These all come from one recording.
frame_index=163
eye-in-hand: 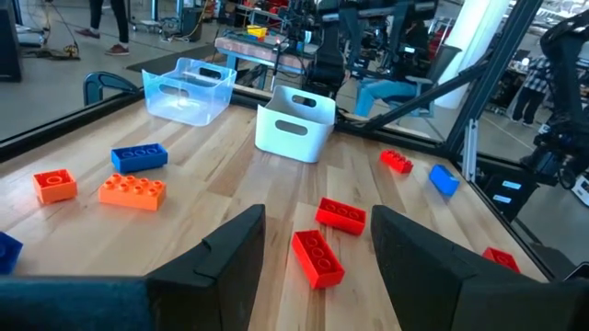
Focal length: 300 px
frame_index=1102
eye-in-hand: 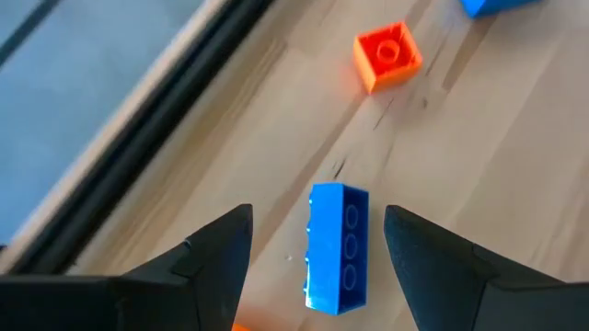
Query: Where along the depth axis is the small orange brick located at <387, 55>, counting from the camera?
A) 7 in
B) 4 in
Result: A
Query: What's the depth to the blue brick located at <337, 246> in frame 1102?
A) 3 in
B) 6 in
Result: B
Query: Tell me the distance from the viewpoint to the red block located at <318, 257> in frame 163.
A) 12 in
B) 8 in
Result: A
